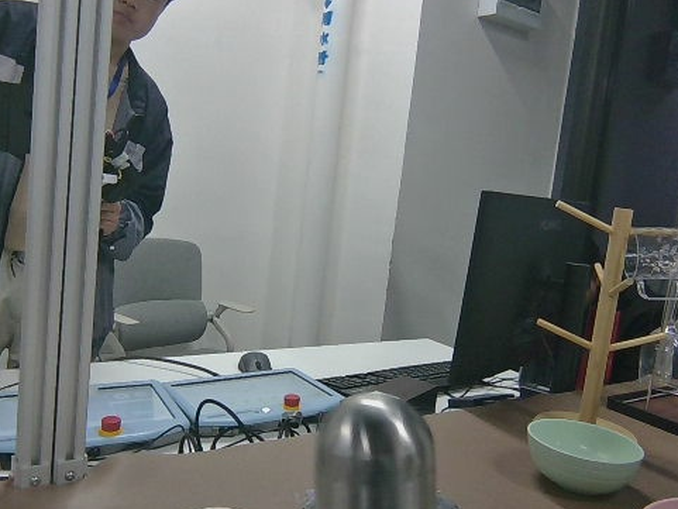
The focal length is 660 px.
### How far into the scene is pixel (334, 391), counting from the camera?
A: 2 feet
B: 4 feet
B

### i need the depth for pixel (382, 277)
A: 9 feet
B: 29 feet
C: 52 feet
D: 16 feet
A

### Which is closer: pixel (296, 292), pixel (420, 35)?
A: pixel (420, 35)
B: pixel (296, 292)
A

### is pixel (210, 296) more distant from the lens than pixel (668, 488)
A: No
B: Yes
B

